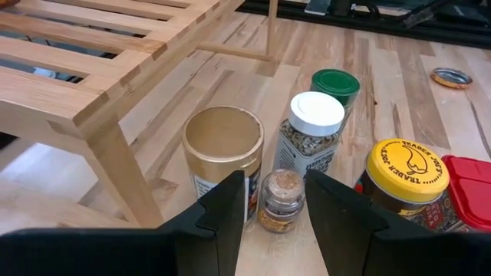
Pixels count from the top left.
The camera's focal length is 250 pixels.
Question: Which ways, and how much each, should the gripper shift so its fingertips land on the white-lid jar at (314, 115)?
Answer: 1.8 inches right, 0.2 inches up, 4.1 inches forward.

Question: quick one: wrist camera frame, up or down for the fingers to point at the green-lid jar at (336, 83)
Answer: Up.

Question: Compute the lateral displacement of the yellow-lid jar at (405, 165) from the center of the fingertips.
Answer: 3.7 inches right.

Question: Estimate the left/right move needed to align the gripper with the green-lid jar at (336, 83).
Answer: 3.2 inches right.

Question: Is the yellow-lid jar at (405, 165) still farther away than 4.3 inches along the line the tool tip is pointing? Write 1 for yes and 0 for no.
Answer: 0

